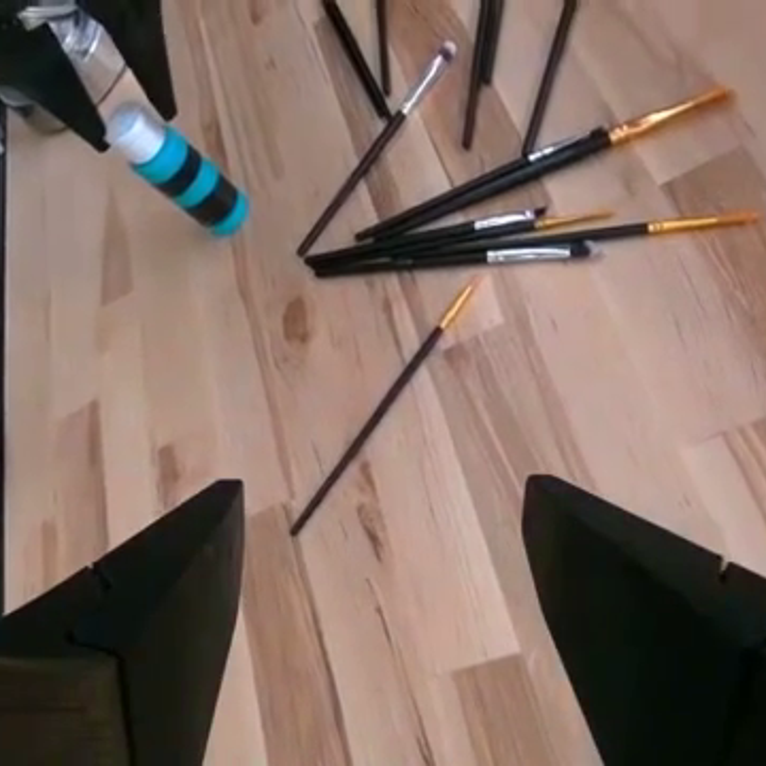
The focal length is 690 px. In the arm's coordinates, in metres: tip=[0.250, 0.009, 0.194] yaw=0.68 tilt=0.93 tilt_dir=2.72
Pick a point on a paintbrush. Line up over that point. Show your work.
Paintbrush: pixel (467, 294)
Where the gripper would land: (632, 618)
Error right in the image ≈ -0.052 m
Error up in the image ≈ 0.159 m
Image right, in the arm's axes = (cos(yaw), sin(yaw)) = (cos(0.68), sin(0.68)) = (0.778, 0.629)
Image up, in the arm's axes = (-sin(yaw), cos(yaw)) = (-0.629, 0.778)
Move = error right × image right + error up × image up = -0.052 × (0.778, 0.629) + 0.159 × (-0.629, 0.778) = (-0.140, 0.091) m
New position = tip + move = (0.250, 0.009) + (-0.140, 0.091) = (0.110, 0.100) m
Distance to move = √((-0.140)² + 0.091²) = 0.167 m
Lined up before the move (within 0.02 m)? 0.167 ≥ 0.02, so no
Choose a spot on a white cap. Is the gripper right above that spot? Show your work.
White cap: pixel (135, 137)
Where the gripper would land: (632, 618)
Error right in the image ≈ -0.197 m
Error up in the image ≈ 0.253 m
Image right, in the arm's axes = (cos(yaw), sin(yaw)) = (cos(0.68), sin(0.68)) = (0.778, 0.629)
Image up, in the arm's axes = (-sin(yaw), cos(yaw)) = (-0.629, 0.778)
Move = error right × image right + error up × image up = -0.197 × (0.778, 0.629) + 0.253 × (-0.629, 0.778) = (-0.312, 0.073) m
New position = tip + move = (0.250, 0.009) + (-0.312, 0.073) = (-0.062, 0.082) m
Distance to move = √((-0.312)² + 0.073²) = 0.320 m
Lined up (within 0.02 m)? 0.320 ≥ 0.02, so no
